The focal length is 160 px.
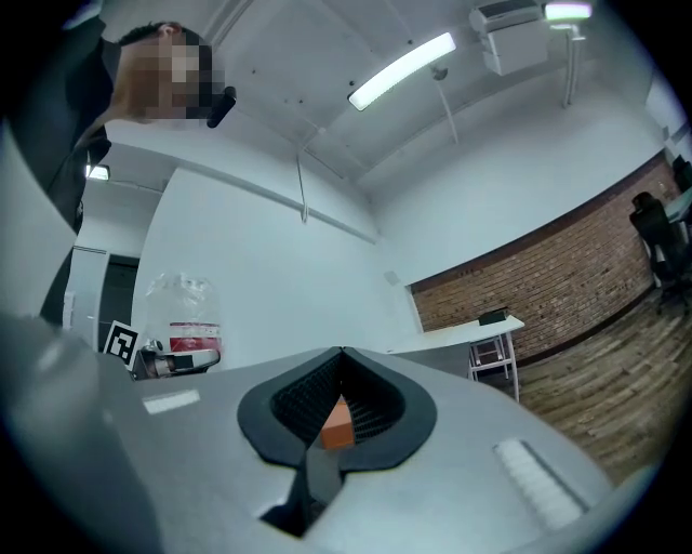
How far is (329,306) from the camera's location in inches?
45.06

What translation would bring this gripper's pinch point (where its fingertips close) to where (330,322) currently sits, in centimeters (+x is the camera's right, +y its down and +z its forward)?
(-9.9, 32.0, 99.0)

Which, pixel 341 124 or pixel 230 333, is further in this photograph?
pixel 341 124

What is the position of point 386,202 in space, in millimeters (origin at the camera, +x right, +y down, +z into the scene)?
(583, -943, 2221)

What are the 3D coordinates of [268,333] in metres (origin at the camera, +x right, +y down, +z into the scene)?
(-0.397, 0.336, 0.770)

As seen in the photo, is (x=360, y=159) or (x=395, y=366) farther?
(x=360, y=159)

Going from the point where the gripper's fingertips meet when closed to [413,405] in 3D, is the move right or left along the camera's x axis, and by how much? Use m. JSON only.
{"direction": "right", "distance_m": 0.033}

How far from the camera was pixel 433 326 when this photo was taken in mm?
1754

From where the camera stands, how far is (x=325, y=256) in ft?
4.372

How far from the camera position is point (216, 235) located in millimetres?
748

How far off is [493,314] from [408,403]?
5.048 feet

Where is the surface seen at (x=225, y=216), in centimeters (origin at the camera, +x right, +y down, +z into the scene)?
(-70.7, -30.5, 81.7)

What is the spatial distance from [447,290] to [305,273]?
1.576 m

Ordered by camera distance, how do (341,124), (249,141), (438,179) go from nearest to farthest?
(249,141)
(341,124)
(438,179)

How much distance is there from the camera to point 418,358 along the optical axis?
89.7 centimetres

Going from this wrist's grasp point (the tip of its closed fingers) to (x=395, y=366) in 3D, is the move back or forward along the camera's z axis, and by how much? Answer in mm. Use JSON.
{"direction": "back", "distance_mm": 27}

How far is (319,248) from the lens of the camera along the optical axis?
1318mm

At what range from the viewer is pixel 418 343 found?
1.276 metres

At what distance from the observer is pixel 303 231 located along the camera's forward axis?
1255 millimetres

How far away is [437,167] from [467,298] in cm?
164.4

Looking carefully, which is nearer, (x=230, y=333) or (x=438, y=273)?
(x=230, y=333)

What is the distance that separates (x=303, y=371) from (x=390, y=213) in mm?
2330

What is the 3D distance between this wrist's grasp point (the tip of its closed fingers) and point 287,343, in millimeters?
854

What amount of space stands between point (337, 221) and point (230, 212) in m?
0.962

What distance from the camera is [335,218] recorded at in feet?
5.153

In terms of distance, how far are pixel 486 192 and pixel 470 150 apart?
605 millimetres

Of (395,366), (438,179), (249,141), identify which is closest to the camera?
(395,366)
